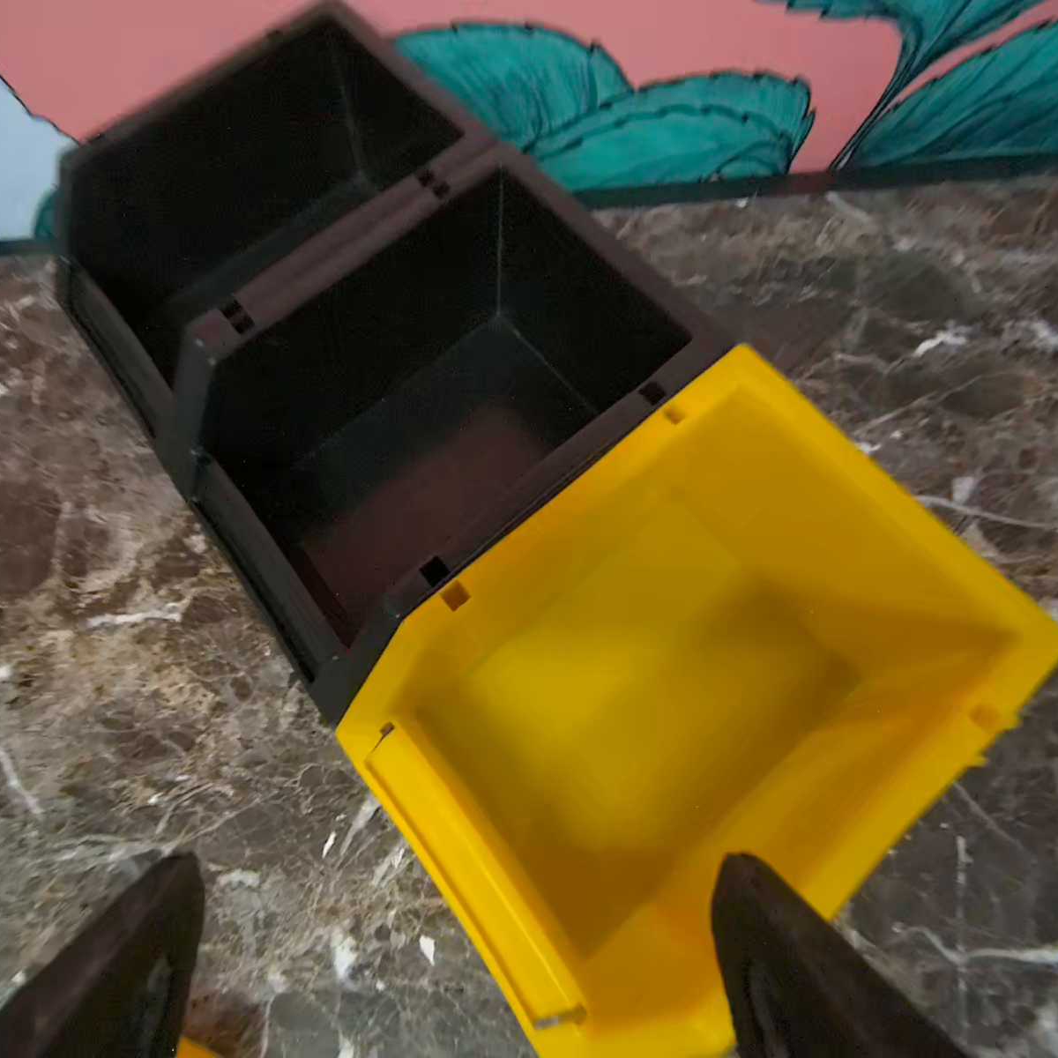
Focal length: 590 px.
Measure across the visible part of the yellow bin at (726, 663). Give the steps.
Physical size: about 18.2 cm
Edges: (472, 939), (887, 476)
Size in the image = sqrt((887 - 472)^2 + (939 - 476)^2) = 622 px
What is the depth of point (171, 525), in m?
0.274
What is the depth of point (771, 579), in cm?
23.9
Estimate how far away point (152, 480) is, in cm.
28.4
